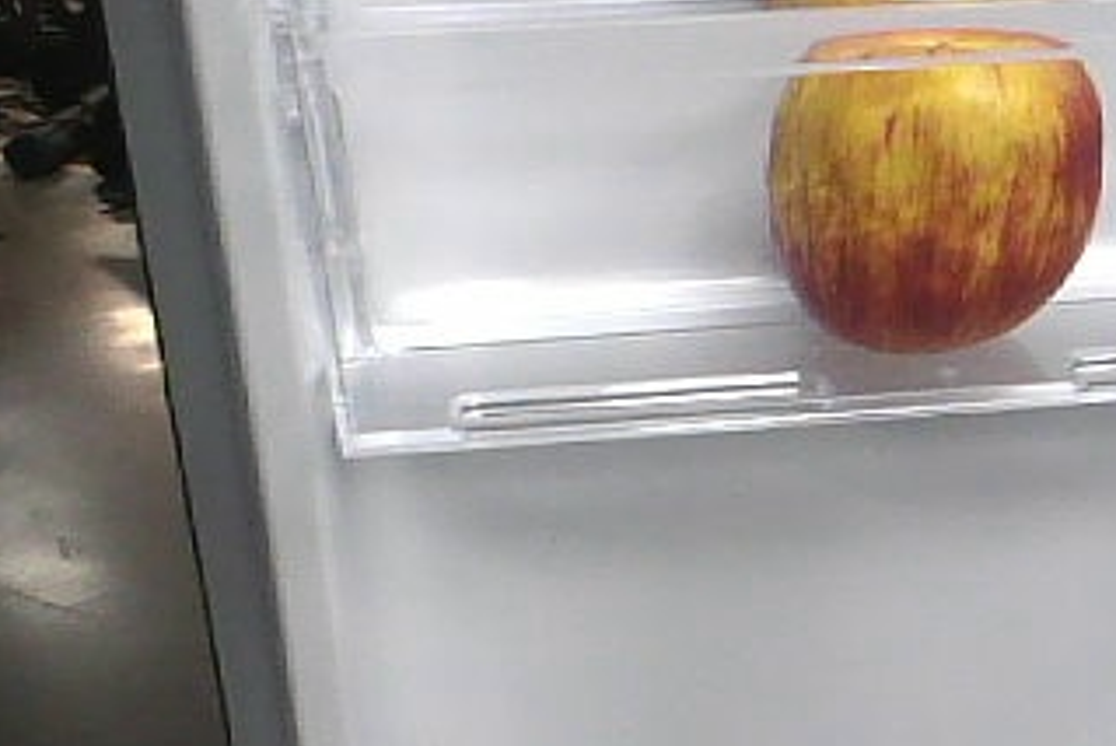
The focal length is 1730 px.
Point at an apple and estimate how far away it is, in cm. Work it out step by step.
Pixel: (935, 190)
Edge pixels: (767, 190), (1100, 190)
Apparent span = 1100 - 767 = 333 px
Real span ≈ 7.1 cm
Distance from the camera = focal length × real span / apparent span = 1730 × 7.1 / 333 = 36.9 cm
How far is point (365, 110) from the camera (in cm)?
38.6
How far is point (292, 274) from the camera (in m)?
0.382
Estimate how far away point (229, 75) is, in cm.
35.8
